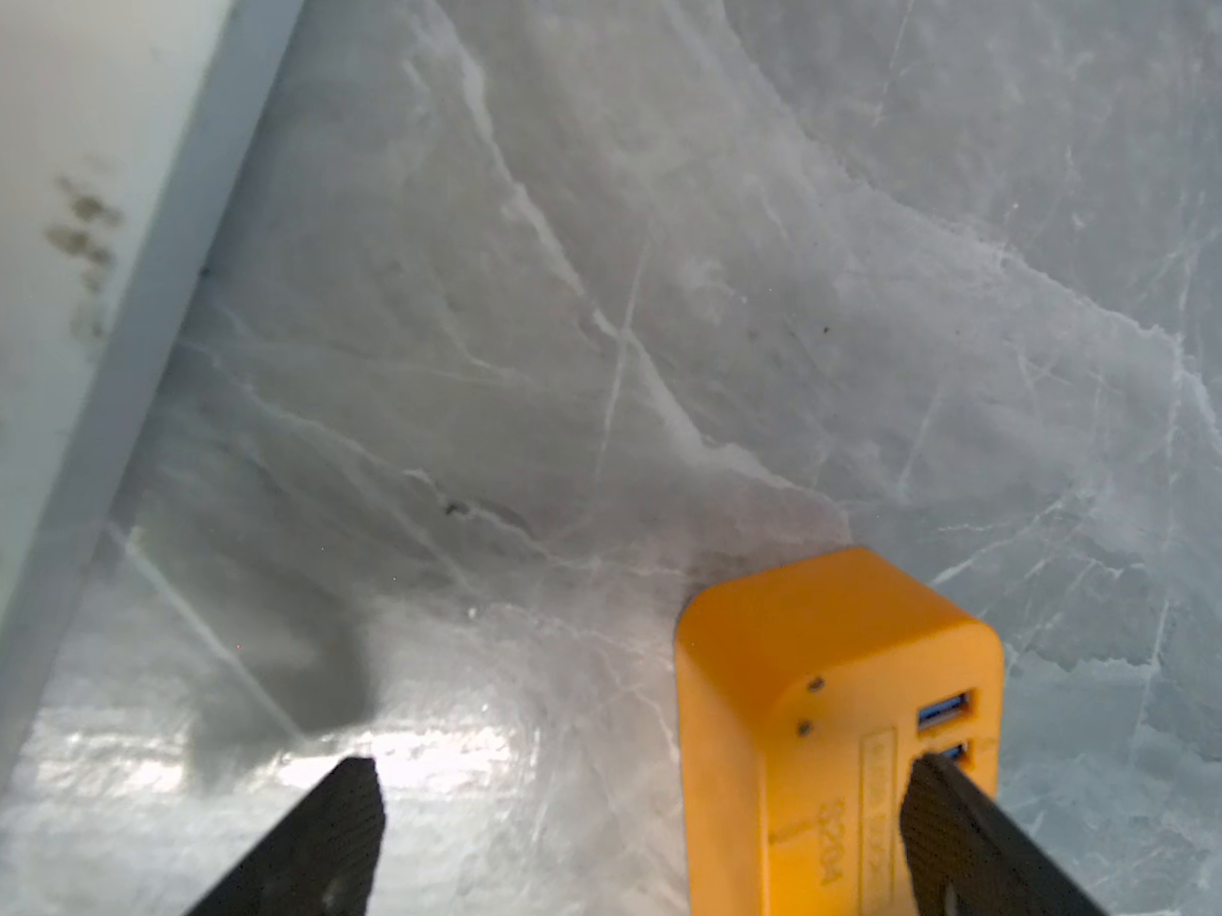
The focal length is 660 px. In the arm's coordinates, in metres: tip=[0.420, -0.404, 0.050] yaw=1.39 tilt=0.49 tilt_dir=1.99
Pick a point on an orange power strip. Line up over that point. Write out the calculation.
Orange power strip: pixel (756, 758)
Going straight down, the gripper lands at: (586, 684)
Offset right in the image ≈ 0.017 m
Offset up in the image ≈ 0.002 m
Image right, in the arm's axes = (cos(yaw), sin(yaw)) = (cos(1.39), sin(1.39)) = (0.180, 0.984)
Image up, in the arm's axes = (-sin(yaw), cos(yaw)) = (-0.984, 0.180)
Move = offset right · image right + offset up · image up = 0.017 · (0.180, 0.984) + 0.002 · (-0.984, 0.180) = (0.001, 0.017) m
Goal = tip + move = (0.420, -0.404) + (0.001, 0.017) = (0.421, -0.387) m
Distance to move = √(0.001² + 0.017²) = 0.017 m
Lined up before the move (within 0.02 m)? 0.017 < 0.02, so yes
